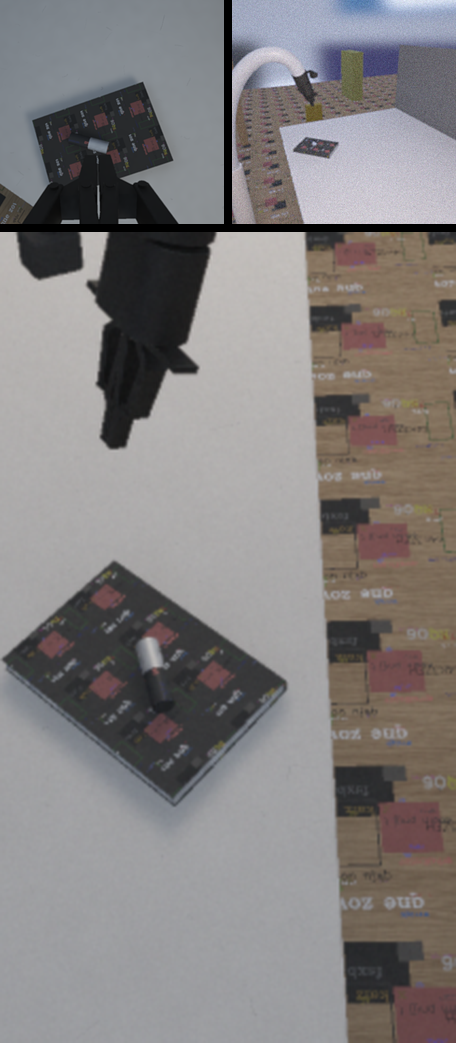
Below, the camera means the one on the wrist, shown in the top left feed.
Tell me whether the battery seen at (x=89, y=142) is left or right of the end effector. left
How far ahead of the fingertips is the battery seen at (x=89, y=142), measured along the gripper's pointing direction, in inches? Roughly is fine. 9 inches
